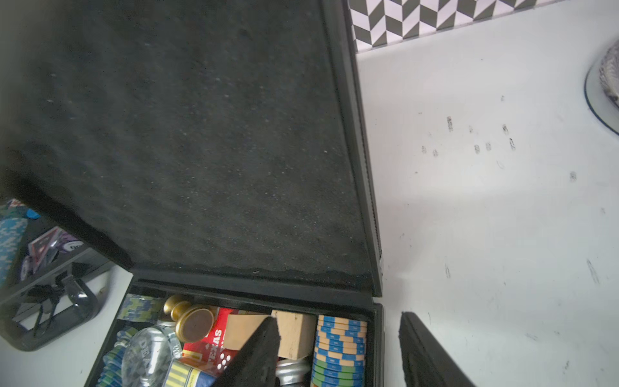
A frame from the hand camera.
Query: Tell me the distance from the viewpoint to the lid near [201, 159].
Result: Close to 11.1cm.
Query: can u tell if the lid near [201, 159] is left or right of gripper
Result: Easy: left.
Query: Determine the vertical component, in the gripper camera image, of the lid near [201, 159]'s offset from the gripper's pointing line.
Result: Jog 5.6cm up.
